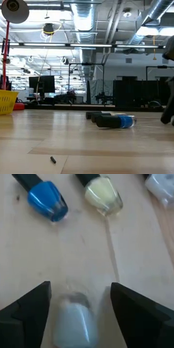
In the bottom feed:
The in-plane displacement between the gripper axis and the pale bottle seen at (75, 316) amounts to 0.4 cm to the left and 1.3 cm down.
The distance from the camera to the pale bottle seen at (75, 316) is 10.1 cm.
